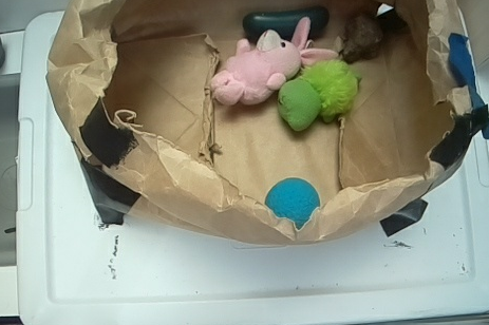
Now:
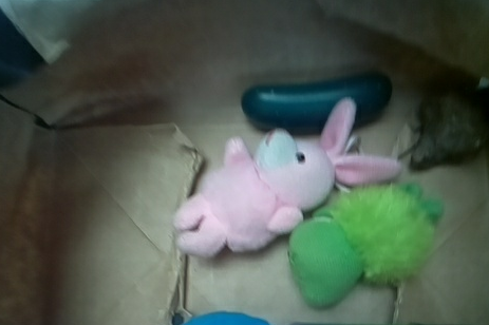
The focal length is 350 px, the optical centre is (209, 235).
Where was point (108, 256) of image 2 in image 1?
[159, 121]
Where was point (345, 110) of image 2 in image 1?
[305, 22]
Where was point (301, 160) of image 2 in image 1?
[283, 46]
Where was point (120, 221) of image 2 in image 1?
[166, 98]
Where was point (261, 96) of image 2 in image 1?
[256, 17]
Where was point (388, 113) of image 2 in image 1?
[327, 32]
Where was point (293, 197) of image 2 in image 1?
[280, 67]
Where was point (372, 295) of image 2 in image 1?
[327, 131]
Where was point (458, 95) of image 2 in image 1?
[365, 16]
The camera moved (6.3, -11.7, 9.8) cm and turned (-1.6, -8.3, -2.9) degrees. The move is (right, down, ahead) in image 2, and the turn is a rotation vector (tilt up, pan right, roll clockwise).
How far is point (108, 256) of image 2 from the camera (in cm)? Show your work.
In image 1: (159, 121)
Lens distortion: small
Corrected for the turn = (159, 121) rotated by (1.6, 8.3, 2.9) degrees = (216, 110)
Disparity in y = 110 − 256 = -146 px
Pixels from centre = 110 − 235 = -125 px
Depth = (focal length × move down − pixels from centre × move ahead) ÷ disparity = (350 × (-11.7) − (-125) × 9.8) ÷ (-146) = (-4095 − (-1225)) ÷ (-146) = -2870 ÷ (-146) = 19.7 cm
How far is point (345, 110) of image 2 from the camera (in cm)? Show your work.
In image 1: (305, 22)
Lens distortion: too large to triangulate
Depth ≈ 16.1 cm
